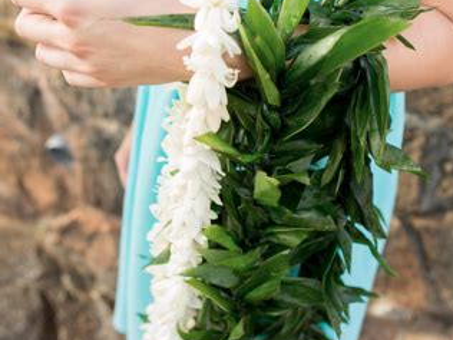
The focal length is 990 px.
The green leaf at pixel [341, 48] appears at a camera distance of 85.9 centimeters.
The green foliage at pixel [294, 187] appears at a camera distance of 99.8 centimeters.
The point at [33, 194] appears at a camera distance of 183.6 centimeters.
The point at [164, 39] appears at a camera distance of 88.4 centimeters.
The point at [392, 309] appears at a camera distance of 161.3 centimeters.
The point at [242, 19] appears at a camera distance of 88.6 centimeters.
